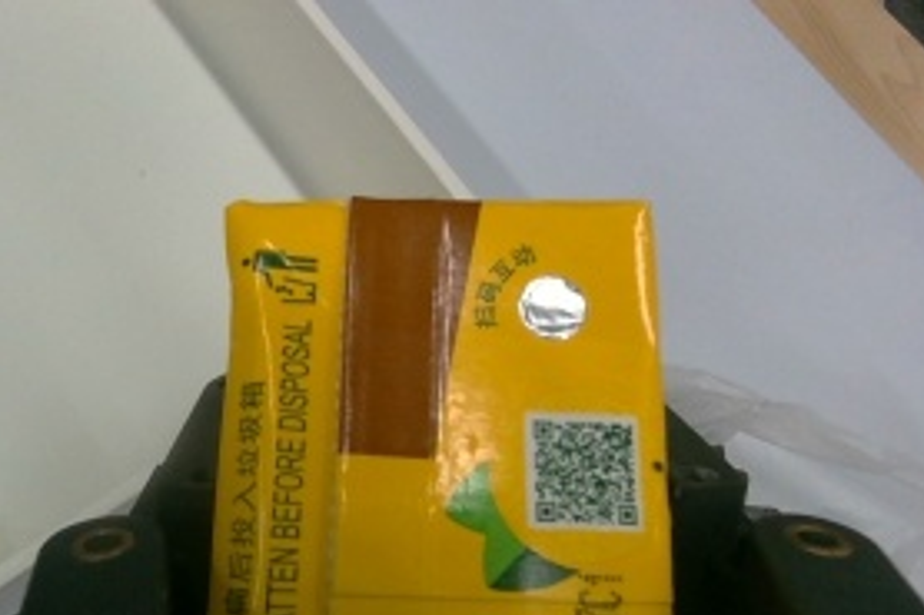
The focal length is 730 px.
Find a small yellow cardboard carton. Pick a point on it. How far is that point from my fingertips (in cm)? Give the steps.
Where the fingertips would meet: at (434, 440), depth ≈ 11.2 cm
Small yellow cardboard carton: at (440, 610), depth ≈ 7.0 cm
Ahead = object depth - fingertip depth = 7.0 - 11.2 = -4.2 cm
Right of the fingertips ≈ -0.3 cm
Down from the fingertips ≈ 1.4 cm
Distance = √(ahead² + right² + down²) = √((-4.2)² + (-0.3)² + 1.4²) = 4.4 cm
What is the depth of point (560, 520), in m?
0.07
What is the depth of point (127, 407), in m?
0.27
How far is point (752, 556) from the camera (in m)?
0.07
